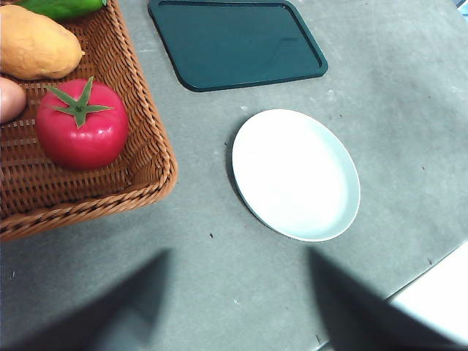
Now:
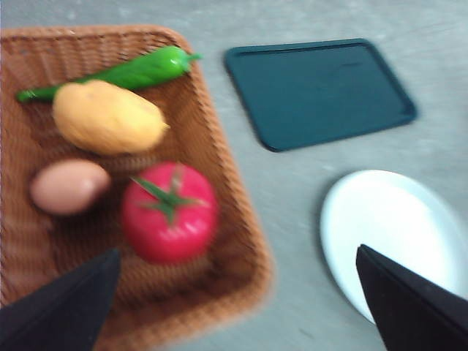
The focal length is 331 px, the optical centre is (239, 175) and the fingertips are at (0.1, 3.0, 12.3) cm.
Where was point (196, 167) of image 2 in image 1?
[112, 89]
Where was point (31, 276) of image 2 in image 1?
out of view
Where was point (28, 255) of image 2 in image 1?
out of view
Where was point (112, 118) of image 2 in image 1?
[28, 39]
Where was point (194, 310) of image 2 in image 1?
[104, 200]
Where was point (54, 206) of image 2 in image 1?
out of view
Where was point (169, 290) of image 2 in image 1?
[85, 196]
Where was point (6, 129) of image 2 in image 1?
out of view
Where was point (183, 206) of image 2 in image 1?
[93, 112]
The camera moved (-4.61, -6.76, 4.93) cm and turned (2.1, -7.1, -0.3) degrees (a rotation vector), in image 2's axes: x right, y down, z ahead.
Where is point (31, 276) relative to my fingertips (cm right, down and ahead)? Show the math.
Match in image 1: out of view, so can't triangulate
Depth ≈ 25.0 cm
Right of the camera = (x - centre x) * depth / focal length = (31 - 239) * 25.0 / 331 = -15.7 cm
Down from the camera = (y - centre y) * depth / focal length = (276 - 175) * 25.0 / 331 = 7.6 cm
Offset = (right, down, depth) - fingertips = (-15.7, 7.6, 25.0) - (0.1, 3.0, 12.3) = (-15.8, 4.6, 12.7) cm
Between the fingers? no
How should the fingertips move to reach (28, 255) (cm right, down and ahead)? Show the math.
Match in image 1: out of view, so can't triangulate
Depth ≈ 25.4 cm
Right of the camera ≈ -16.0 cm
Down from the camera ≈ 6.1 cm
Offset = (right, down, depth) - fingertips = (-16.0, 6.1, 25.4) - (0.1, 3.0, 12.3) = (-16.1, 3.1, 13.1) cm
Between the fingers? no
